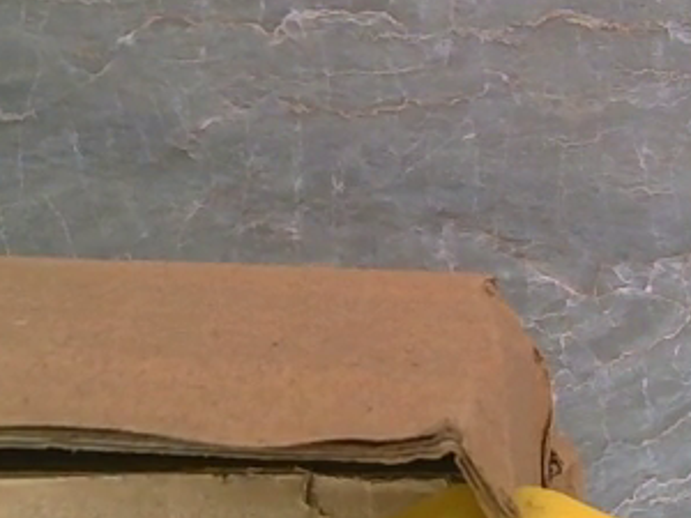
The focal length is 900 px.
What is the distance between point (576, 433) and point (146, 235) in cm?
14.3

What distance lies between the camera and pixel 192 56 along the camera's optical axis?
29.4 cm

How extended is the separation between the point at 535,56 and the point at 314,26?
0.235ft

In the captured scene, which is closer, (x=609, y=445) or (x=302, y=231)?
(x=609, y=445)

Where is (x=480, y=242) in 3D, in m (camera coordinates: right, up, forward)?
(0.041, 0.005, 0.275)

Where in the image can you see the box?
(109,344)

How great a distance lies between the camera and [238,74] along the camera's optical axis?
0.291 metres

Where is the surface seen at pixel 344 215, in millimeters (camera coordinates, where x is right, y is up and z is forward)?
(0, 14, 281)

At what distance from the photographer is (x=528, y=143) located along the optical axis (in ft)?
0.909

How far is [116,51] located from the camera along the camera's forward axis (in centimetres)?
29.7

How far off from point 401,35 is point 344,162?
0.149 ft

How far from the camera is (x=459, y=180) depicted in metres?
0.278

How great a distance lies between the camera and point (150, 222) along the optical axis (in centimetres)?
28.8

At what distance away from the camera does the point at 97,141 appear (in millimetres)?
294

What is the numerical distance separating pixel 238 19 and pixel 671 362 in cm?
17.4

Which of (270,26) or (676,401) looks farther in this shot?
(270,26)

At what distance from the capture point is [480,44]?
283mm
